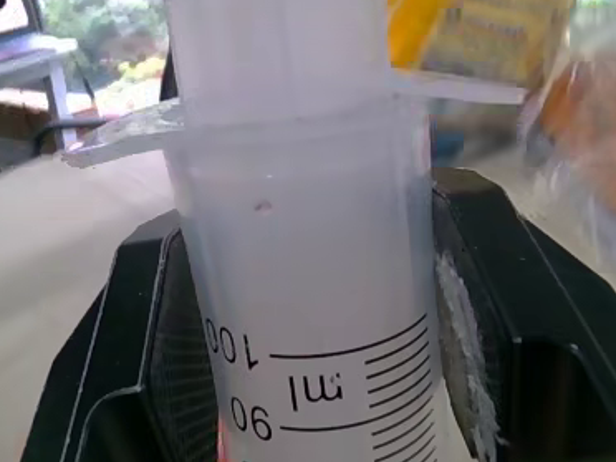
Input: Estimate how far from the lens the surface at 500,267 is. Measure in centimetres. Digits only.
Output: 7.3
Input: Estimate how far from the lens the surface at 600,131 is. Measure in centimetres. Digits only.
Output: 41.6
Input: Estimate how far from the lens the surface at 396,388 is. Measure in centimetres. Digits only.
Output: 8.8
Input: Estimate how far from the lens the surface at 368,285 is. Measure in centimetres. Digits only.
Output: 8.3
Input: Estimate how far from the lens the surface at 317,370 is. Measure in centimetres. Digits only.
Output: 8.5
Input: Estimate how far from the lens the surface at 252,370 is. Measure in centimetres. Digits only.
Output: 8.7
Input: Distance, the surface at 252,370 to the surface at 396,388? Measure in centimetres. Digits only.
Output: 1.9
Input: What depth would a depth sensor at the camera report for the surface at 433,19? Measure in centimetres. Digits only.
Output: 44.3
